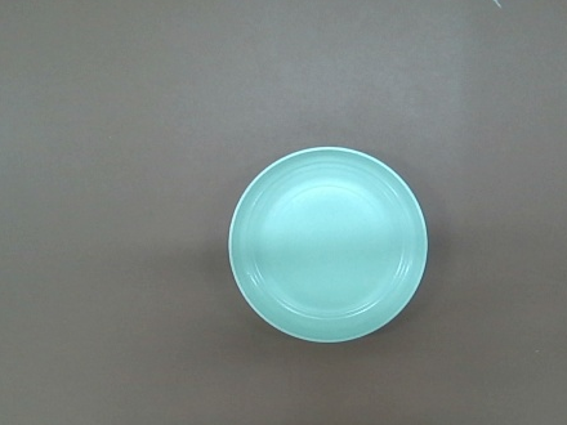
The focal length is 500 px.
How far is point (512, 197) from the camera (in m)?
0.50
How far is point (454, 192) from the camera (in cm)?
50.5
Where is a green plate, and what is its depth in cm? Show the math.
Position in the image: (329, 246)
Edges: (228, 244), (428, 244)
Size in the image = 428 − 228 = 200 px
True size ≈ 19.9 cm
Depth = focal length × true size / size in the image = 500 × 19.9 / 200 = 49.8 cm
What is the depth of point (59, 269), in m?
0.54
